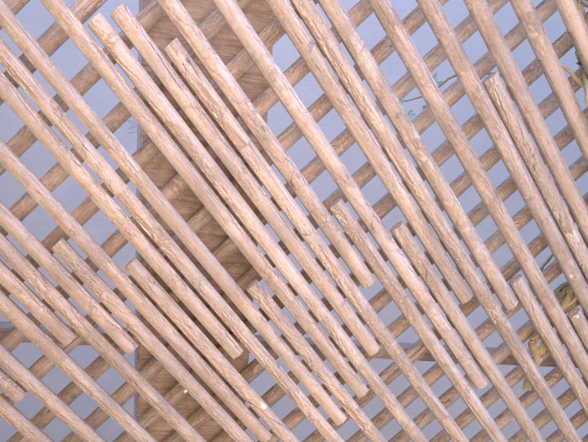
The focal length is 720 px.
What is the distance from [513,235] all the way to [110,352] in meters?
0.91

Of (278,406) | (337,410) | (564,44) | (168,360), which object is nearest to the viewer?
(168,360)

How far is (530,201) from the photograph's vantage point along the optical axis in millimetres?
1699

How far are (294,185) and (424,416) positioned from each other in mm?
645

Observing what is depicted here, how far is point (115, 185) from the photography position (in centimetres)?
148

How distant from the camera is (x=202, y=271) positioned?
62.7 inches

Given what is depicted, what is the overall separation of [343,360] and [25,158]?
179 centimetres

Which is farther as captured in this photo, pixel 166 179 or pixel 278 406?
pixel 278 406

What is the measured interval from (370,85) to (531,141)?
14.6 inches

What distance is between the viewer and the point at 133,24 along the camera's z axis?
147 cm

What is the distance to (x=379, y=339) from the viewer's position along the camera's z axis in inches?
64.8

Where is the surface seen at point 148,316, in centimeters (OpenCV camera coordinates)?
(-30, 19, 152)

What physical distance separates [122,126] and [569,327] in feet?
6.15

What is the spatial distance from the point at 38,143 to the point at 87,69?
154 centimetres

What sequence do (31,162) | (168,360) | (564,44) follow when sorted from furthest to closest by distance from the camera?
(31,162) > (564,44) > (168,360)

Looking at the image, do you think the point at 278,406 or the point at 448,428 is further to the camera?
the point at 278,406

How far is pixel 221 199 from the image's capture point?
5.23ft

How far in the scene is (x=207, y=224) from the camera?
1.62m

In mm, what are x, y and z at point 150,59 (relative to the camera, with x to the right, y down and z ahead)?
(-254, -265, 1485)

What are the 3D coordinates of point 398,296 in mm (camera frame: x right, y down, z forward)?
(230, 157, 1642)

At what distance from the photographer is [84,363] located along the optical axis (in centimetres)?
303

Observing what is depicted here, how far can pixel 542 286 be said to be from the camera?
1.72 m

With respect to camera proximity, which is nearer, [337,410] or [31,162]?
[337,410]
